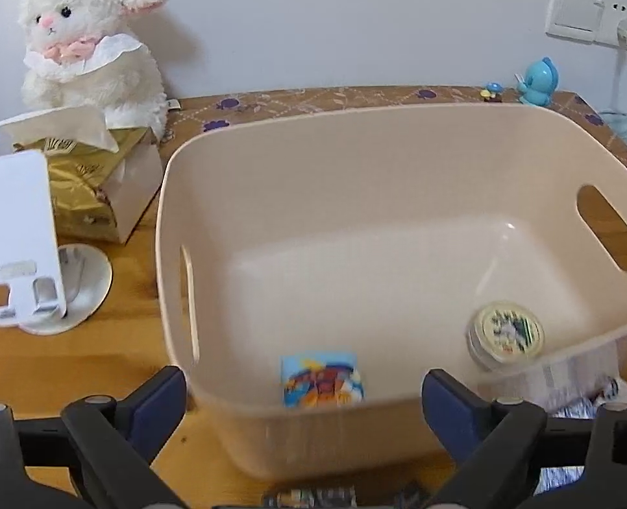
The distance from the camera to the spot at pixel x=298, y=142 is 319 mm.
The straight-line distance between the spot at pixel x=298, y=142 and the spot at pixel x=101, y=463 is 272 mm.
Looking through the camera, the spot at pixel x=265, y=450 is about 202 mm away.
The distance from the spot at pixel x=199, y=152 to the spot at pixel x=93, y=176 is 116 mm.
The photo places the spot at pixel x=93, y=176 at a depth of 353 mm.
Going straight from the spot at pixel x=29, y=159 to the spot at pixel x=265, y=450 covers 238 mm.
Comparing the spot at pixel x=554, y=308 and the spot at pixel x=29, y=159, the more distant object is the spot at pixel x=554, y=308.
